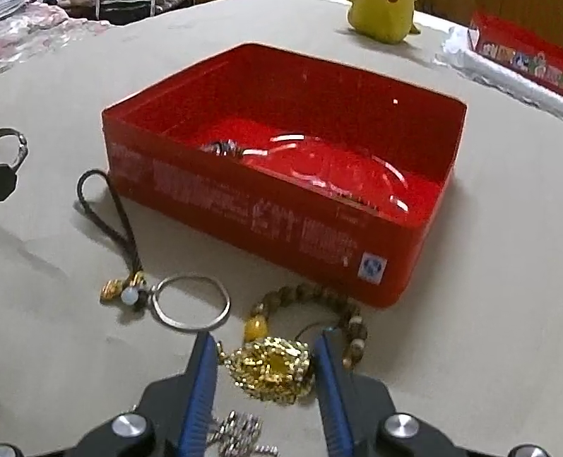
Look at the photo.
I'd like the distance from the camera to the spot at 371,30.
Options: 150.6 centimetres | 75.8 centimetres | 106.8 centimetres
75.8 centimetres
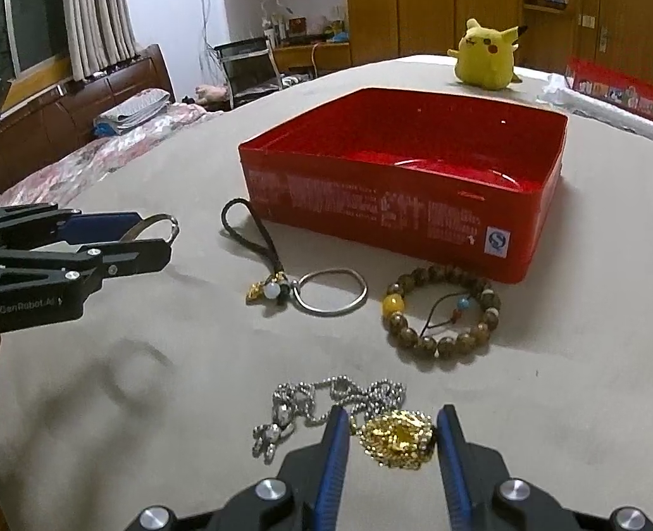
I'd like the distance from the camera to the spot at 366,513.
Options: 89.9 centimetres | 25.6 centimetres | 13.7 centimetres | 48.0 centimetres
13.7 centimetres
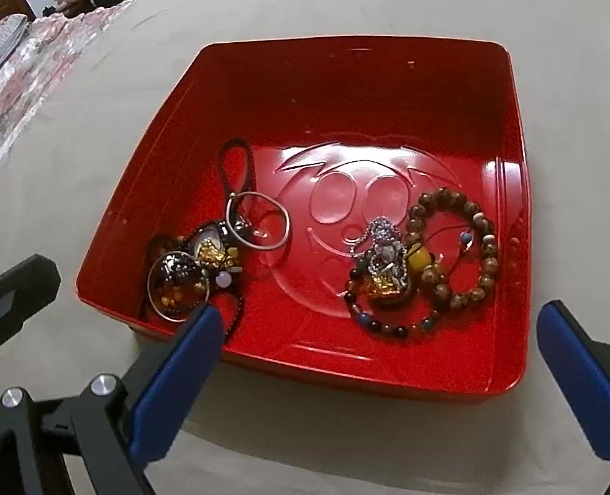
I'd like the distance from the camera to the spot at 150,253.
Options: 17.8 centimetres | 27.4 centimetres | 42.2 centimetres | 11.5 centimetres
27.4 centimetres
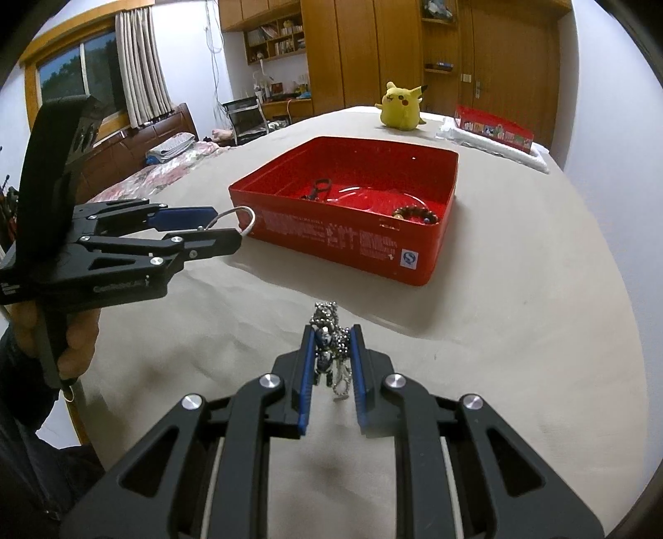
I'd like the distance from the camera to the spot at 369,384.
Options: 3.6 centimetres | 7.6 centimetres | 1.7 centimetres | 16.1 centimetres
7.6 centimetres
